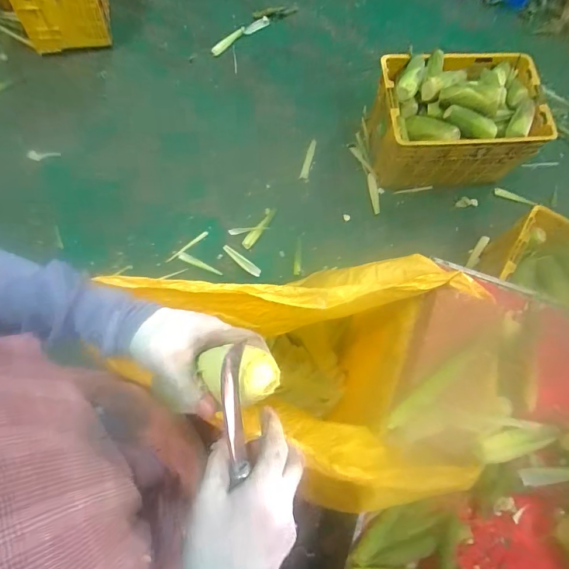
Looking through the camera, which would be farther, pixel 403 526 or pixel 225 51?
pixel 225 51

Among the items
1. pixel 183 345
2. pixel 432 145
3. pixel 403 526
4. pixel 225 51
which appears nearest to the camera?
pixel 183 345

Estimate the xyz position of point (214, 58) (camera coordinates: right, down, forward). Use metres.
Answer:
(-0.320, -1.029, 1.652)

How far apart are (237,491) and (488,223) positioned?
1485mm

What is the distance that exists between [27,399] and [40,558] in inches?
3.21

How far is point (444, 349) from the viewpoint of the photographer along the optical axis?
0.542 meters

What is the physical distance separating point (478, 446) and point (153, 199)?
134.0 cm

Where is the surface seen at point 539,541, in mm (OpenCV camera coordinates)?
(359, 362, 513)

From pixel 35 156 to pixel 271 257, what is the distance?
42.67 inches

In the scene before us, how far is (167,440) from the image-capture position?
0.406 metres

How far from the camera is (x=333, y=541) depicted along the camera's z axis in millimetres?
895

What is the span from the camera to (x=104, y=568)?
20.1 cm

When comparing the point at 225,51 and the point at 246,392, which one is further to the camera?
the point at 225,51

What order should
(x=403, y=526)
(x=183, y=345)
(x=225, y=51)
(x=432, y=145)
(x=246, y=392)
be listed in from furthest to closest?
(x=225, y=51), (x=432, y=145), (x=403, y=526), (x=183, y=345), (x=246, y=392)

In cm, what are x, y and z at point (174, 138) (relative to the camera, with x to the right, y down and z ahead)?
(-45.0, -60.1, 149.4)

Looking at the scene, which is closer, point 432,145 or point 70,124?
point 432,145

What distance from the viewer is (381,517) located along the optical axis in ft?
1.668

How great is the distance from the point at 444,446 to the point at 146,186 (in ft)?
4.479

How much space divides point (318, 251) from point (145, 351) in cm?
112.5

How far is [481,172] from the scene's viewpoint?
4.578 ft

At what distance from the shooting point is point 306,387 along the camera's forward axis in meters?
0.920

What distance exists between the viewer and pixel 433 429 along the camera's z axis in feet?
1.677

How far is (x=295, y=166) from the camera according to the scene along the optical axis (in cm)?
147.8
